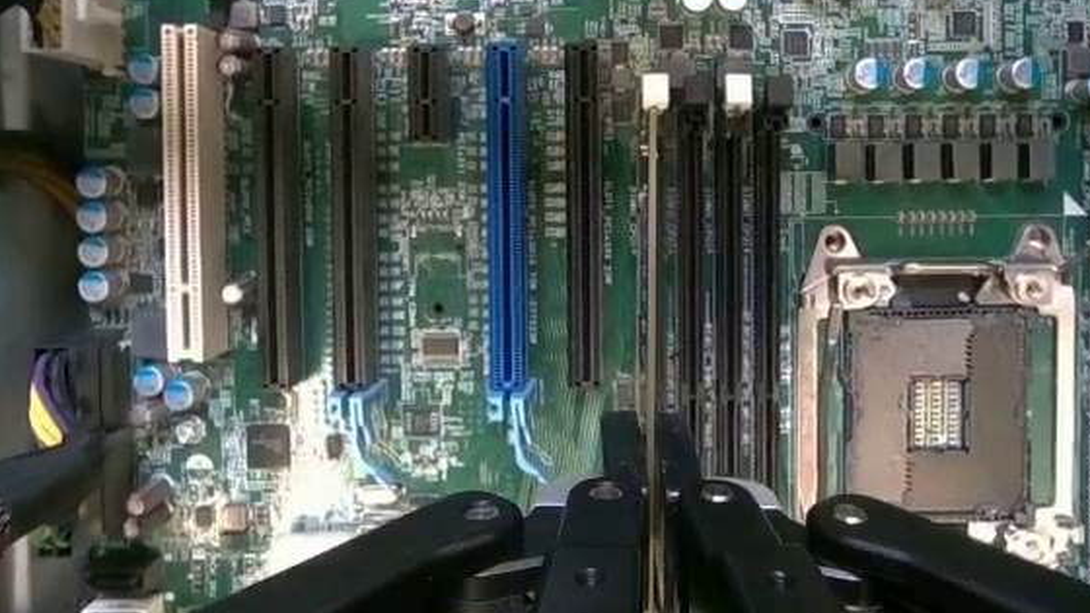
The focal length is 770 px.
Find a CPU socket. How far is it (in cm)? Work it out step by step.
Location: (939, 409)
Endpoints: (797, 377), (1075, 377)
Span in pixels = 1075 - 797 = 278 px
True span ≈ 7.7 cm
Distance from the camera = focal length * true span / span in pixels = 770 * 7.7 / 278 = 21.3 cm
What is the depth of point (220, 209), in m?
0.203
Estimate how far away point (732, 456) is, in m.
0.206
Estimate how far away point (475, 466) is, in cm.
20.9
